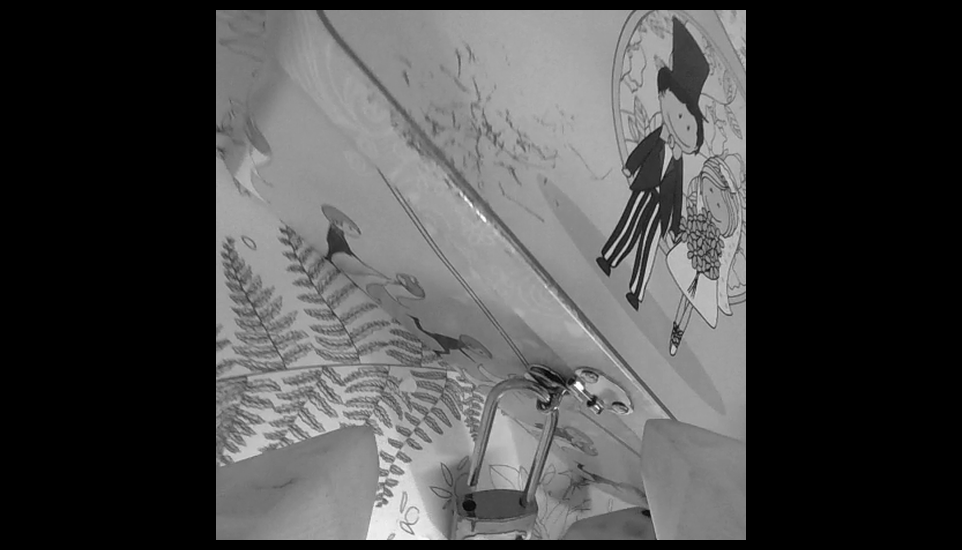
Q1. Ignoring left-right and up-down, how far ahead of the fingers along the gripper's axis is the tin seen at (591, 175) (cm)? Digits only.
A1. 5.2

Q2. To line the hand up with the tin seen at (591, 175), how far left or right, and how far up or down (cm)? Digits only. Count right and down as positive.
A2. (2.2, -4.4)

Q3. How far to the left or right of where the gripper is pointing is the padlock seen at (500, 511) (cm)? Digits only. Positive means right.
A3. -0.2

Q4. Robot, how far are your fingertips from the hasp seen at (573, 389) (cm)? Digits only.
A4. 4.4

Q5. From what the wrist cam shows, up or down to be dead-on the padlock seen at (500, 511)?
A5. down

